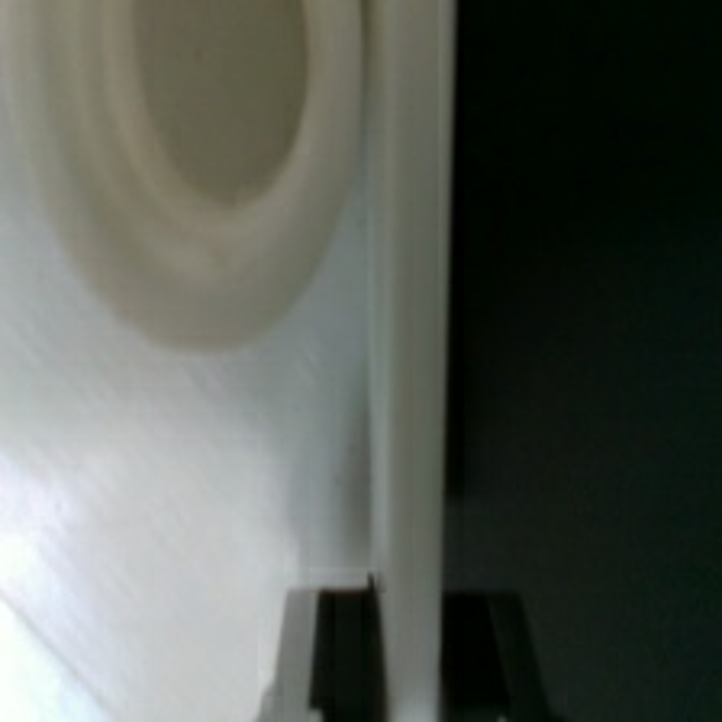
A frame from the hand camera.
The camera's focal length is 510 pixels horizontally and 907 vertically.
Could you tell me how far apart the spot at pixel (x=655, y=526) and the spot at pixel (x=536, y=207) really are?
Options: 38.4cm | 21.0cm | 11.5cm | 6.3cm
-> 6.3cm
How far into the scene is the spot at pixel (x=597, y=185), counting from the camera?
Options: 19.4cm | 11.8cm
-> 11.8cm
Where along the depth axis is the spot at pixel (x=626, y=520), counting from the camera?
Options: 6.9cm | 9.7cm | 13.7cm
-> 13.7cm
More than 6cm between the camera and the spot at pixel (x=604, y=298)?
Options: No | Yes
-> Yes
How far does the camera sit from the spot at pixel (x=655, y=526)?
Options: 26.5cm | 13.8cm
-> 13.8cm
The spot at pixel (x=597, y=556) or the spot at pixel (x=536, y=207), farther from camera?
Options: the spot at pixel (x=536, y=207) | the spot at pixel (x=597, y=556)
-> the spot at pixel (x=597, y=556)
What's the range from the camera to the spot at pixel (x=488, y=510)?
Options: 13.2cm | 6.4cm
-> 13.2cm
